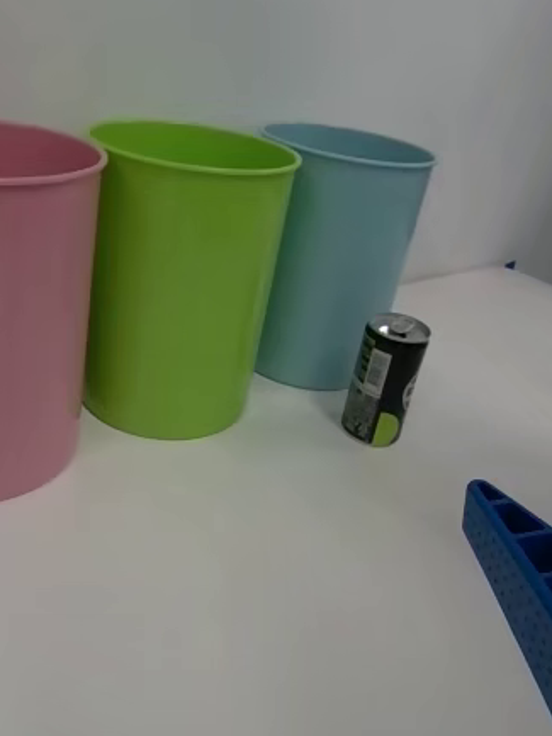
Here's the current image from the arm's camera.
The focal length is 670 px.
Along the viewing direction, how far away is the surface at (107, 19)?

Estimated at 498 mm.

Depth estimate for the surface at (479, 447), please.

Somewhere near 590 mm.

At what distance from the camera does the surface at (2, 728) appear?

Estimated at 307 mm.

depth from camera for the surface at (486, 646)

Roughly 406 mm.

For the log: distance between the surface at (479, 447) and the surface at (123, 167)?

That's roughly 376 mm.

